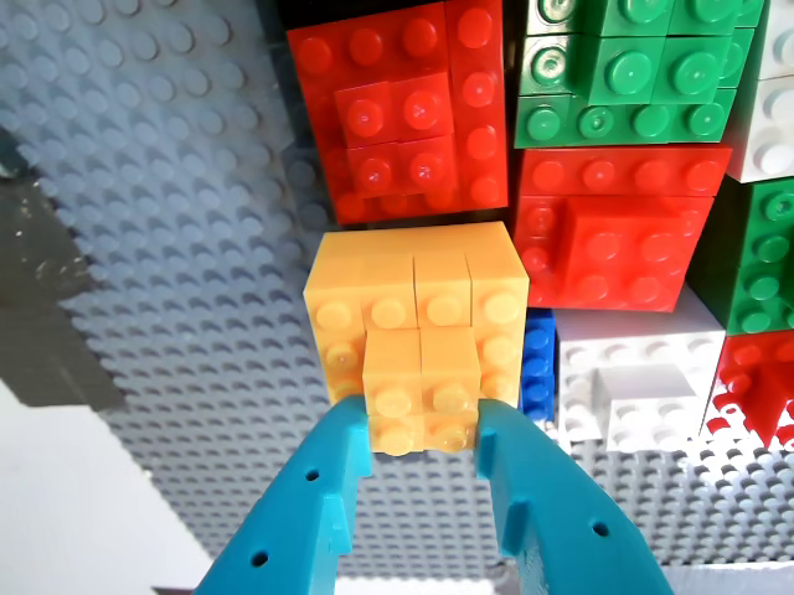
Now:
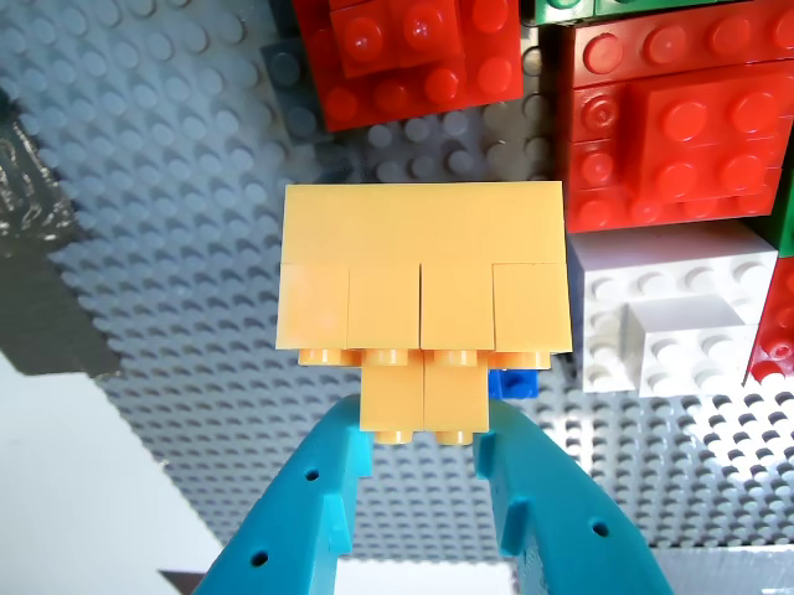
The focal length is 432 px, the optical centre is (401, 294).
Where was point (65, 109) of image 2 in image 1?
[84, 176]
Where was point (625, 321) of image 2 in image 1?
[595, 383]
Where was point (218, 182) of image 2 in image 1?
[229, 244]
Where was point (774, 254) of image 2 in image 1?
[722, 333]
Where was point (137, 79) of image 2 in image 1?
[156, 154]
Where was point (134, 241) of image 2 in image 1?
[145, 292]
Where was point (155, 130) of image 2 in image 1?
[171, 198]
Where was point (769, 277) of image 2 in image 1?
[719, 351]
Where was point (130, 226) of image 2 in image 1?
[142, 279]
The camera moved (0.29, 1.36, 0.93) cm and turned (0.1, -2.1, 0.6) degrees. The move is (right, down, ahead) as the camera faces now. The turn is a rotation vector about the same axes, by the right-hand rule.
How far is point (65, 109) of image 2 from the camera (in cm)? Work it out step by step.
Match in image 1: (84, 176)
Lens distortion: small
Without the rotation = (84, 176) rotated by (-0.1, 2.1, -0.6) degrees = (107, 183)
Shift in y = 183 − 109 = 74 px
Pixels from centre = 183 − 294 = -111 px
Depth = (focal length × move down − pixels from centre × move ahead) / shift = (432 × 1.36 − (-111) × 0.93) / 74 = (587.52 − (-103.23)) / 74 = 690.75 / 74 = 9.3 cm
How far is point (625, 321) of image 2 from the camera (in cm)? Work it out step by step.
Match in image 1: (595, 383)
Lens distortion: small
Without the rotation = (595, 383) rotated by (-0.1, 2.1, -0.6) degrees = (615, 383)
Shift in y = 383 − 321 = 62 px
Pixels from centre = 383 − 294 = 89 px
Depth = (focal length × move down − pixels from centre × move ahead) / shift = (432 × 1.36 − 89 × 0.93) / 62 = (587.52 − 82.77) / 62 = 504.75 / 62 = 8.1 cm
